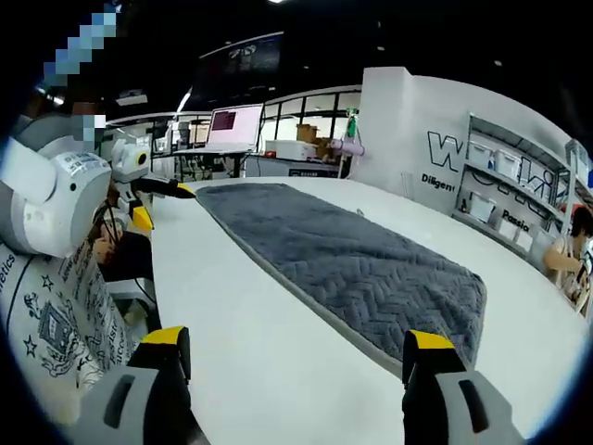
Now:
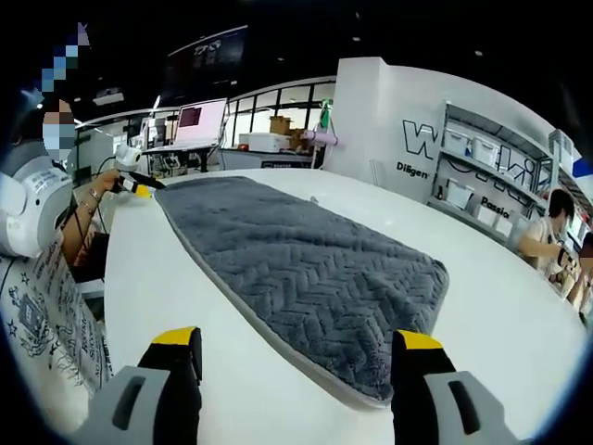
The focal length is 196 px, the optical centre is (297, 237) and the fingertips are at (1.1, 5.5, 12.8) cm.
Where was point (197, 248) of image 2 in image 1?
[266, 257]
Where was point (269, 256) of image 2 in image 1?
[341, 268]
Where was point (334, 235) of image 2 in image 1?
[392, 249]
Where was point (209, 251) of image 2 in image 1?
[281, 261]
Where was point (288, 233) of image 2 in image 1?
[351, 245]
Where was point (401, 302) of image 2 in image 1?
[458, 311]
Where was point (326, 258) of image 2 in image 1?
[390, 270]
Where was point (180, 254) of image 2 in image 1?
[242, 261]
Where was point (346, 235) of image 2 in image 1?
[401, 249]
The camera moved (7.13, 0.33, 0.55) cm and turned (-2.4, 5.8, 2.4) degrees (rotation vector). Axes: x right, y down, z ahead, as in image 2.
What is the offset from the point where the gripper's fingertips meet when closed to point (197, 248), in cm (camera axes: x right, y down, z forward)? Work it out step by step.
In image 1: (266, 257)
Lens distortion: too large to triangulate
Estimated depth ≈ 24.8 cm
Right of the camera ≈ -13.8 cm
Down from the camera ≈ 1.6 cm
From the fingertips = (right, down, depth) - fingertips = (-13.8, 1.6, 24.8) - (1.1, 5.5, 12.8) = (-14.9, -3.9, 12.0) cm
Between the fingers? no
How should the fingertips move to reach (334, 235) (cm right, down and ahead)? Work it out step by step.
In image 1: (392, 249)
Lens distortion: too large to triangulate
Estimated depth ≈ 32.7 cm
Right of the camera ≈ 6.4 cm
Down from the camera ≈ -0.4 cm
From the fingertips = (right, down, depth) - fingertips = (6.4, -0.4, 32.7) - (1.1, 5.5, 12.8) = (5.3, -5.9, 19.9) cm
Between the fingers? no
